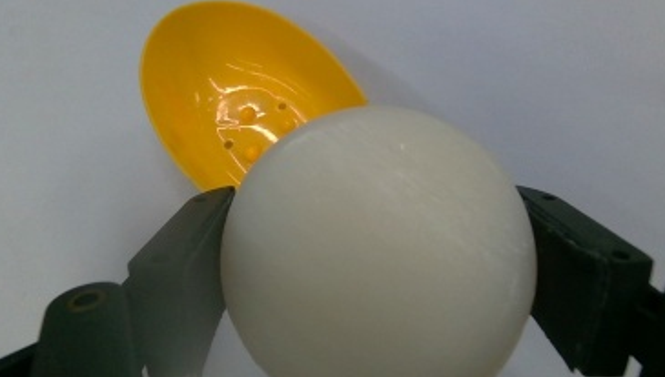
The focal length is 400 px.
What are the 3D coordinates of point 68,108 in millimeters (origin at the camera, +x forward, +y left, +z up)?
(232, 155, 47)

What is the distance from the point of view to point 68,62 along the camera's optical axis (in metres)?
0.242

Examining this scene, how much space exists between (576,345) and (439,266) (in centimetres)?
2.9

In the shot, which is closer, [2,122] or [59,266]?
[59,266]

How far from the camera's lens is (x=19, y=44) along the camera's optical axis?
25.0cm

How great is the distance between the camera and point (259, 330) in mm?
78

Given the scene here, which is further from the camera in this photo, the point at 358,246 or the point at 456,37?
the point at 456,37

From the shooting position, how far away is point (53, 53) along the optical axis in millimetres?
245

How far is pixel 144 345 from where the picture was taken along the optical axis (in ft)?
0.221

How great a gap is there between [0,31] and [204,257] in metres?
0.284

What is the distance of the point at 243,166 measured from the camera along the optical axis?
7.21 inches

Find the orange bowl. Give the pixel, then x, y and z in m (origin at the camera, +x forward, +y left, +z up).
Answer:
(230, 106), at (0.189, 0.049, 0.039)

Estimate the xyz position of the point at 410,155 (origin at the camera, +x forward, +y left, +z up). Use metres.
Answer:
(0.077, -0.015, 0.006)

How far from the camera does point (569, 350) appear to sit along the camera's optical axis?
0.242 ft

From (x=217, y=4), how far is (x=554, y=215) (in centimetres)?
16.3

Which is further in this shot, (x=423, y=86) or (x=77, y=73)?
(x=77, y=73)

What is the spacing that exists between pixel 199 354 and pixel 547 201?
0.077 m

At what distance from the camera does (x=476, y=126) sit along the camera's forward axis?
20.7cm
